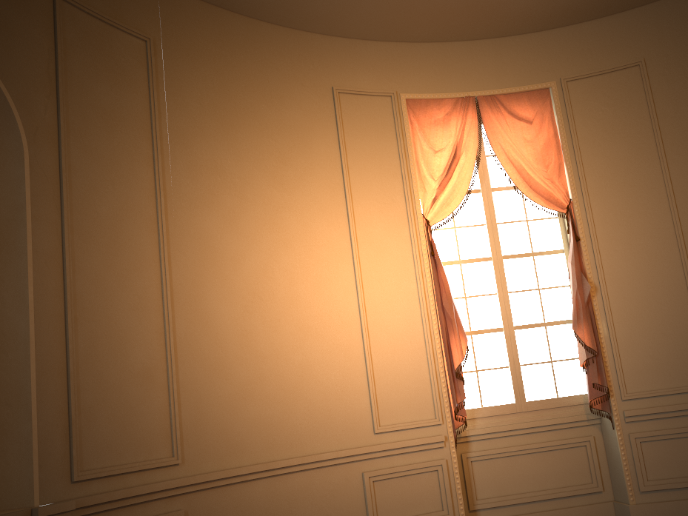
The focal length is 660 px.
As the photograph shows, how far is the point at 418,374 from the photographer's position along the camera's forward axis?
5086 mm

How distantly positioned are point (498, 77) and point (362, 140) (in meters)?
1.41

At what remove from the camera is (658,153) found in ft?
17.7

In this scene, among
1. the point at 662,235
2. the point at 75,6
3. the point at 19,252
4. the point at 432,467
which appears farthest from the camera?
the point at 662,235

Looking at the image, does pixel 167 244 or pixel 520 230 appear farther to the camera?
pixel 520 230

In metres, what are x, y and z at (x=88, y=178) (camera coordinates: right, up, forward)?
(-1.48, 0.46, 3.92)

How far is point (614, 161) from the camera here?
18.0ft

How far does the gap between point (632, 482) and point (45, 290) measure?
4364mm

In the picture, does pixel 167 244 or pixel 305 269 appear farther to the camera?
pixel 305 269

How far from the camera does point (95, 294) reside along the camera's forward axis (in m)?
3.77

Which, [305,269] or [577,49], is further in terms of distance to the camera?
[577,49]

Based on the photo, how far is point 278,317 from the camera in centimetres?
472

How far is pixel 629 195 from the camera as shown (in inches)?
213

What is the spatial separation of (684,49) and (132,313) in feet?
15.8

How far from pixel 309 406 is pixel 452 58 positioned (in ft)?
10.8

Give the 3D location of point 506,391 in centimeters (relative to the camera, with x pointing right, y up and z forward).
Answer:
(135, -112, 537)

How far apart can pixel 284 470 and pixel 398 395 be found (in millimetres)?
1083

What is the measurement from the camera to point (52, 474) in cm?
328

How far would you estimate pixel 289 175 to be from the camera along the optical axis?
16.7 feet

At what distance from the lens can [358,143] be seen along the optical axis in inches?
215

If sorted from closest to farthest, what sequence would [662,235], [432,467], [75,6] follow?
[75,6]
[432,467]
[662,235]

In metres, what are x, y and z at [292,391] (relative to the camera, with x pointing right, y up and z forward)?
(-0.36, -0.95, 4.62)

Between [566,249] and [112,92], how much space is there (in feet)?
12.5
